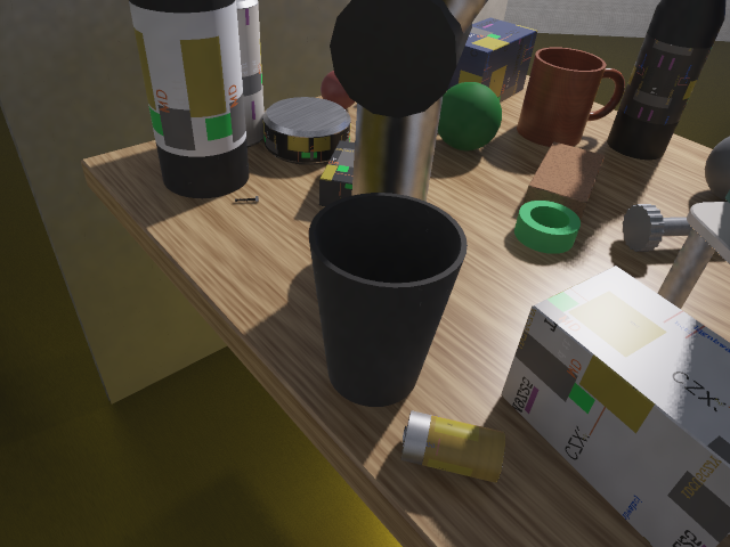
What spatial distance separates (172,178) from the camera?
476mm

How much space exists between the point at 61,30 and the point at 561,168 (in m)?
0.602

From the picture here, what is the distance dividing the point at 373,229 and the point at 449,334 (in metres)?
0.100

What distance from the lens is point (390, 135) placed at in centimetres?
32.6

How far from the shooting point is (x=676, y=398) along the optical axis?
0.250 m

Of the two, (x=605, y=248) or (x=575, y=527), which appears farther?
(x=605, y=248)

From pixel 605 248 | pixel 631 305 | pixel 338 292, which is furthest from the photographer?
pixel 605 248

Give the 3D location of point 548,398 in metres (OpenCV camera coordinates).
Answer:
(0.099, 0.067, 0.304)

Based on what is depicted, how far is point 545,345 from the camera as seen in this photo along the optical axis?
29.3 centimetres

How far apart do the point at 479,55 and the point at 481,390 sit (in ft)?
1.336

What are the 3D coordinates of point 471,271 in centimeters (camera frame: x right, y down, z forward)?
(8.1, -0.1, 42.9)

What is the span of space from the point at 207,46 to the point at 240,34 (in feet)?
0.289

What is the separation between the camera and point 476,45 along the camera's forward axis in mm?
616

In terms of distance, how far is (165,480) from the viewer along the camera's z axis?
3.100 ft

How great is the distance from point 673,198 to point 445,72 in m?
0.355

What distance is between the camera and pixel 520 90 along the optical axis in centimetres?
71.5

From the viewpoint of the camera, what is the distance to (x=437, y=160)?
562 millimetres

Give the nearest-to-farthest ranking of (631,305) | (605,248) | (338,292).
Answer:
1. (338,292)
2. (631,305)
3. (605,248)

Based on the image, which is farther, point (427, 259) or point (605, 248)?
point (605, 248)

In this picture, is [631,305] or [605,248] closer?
[631,305]

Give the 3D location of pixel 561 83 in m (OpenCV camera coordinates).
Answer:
(0.195, -0.189, 0.559)

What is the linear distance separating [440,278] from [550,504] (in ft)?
0.439

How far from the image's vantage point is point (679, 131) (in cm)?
216.9
